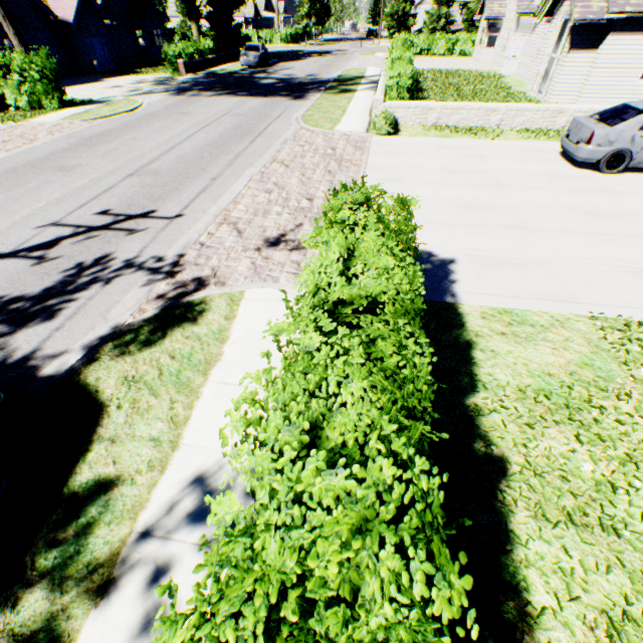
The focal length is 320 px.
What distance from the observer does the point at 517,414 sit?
3.84m

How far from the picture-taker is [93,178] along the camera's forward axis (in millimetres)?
9625

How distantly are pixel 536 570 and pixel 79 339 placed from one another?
6097 millimetres

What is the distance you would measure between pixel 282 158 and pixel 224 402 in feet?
30.7

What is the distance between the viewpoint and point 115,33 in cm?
3067

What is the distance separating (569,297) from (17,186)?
45.3 feet

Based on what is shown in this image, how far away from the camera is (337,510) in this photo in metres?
1.50

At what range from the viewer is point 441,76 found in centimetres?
2388

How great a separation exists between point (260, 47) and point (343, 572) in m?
38.8

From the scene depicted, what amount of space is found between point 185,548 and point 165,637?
1898 mm

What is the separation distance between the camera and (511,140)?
39.8ft

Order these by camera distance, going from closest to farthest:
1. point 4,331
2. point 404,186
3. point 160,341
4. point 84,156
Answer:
1. point 160,341
2. point 4,331
3. point 404,186
4. point 84,156

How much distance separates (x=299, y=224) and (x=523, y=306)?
4720mm

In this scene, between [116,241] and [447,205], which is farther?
[447,205]

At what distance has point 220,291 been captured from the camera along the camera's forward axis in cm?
544

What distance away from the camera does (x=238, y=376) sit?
13.6 feet

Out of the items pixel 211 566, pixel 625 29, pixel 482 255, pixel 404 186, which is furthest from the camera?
pixel 625 29

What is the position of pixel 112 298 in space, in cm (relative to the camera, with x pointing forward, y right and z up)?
(546, -356, 38)

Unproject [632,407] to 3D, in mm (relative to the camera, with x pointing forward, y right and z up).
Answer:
(3893, 3765, -1040)

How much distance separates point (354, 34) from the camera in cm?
7881

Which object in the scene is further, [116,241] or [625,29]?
[625,29]

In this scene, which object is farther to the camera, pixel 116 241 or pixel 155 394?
pixel 116 241

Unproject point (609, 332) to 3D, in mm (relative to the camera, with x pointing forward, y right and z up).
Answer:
(4816, 4312, -158)
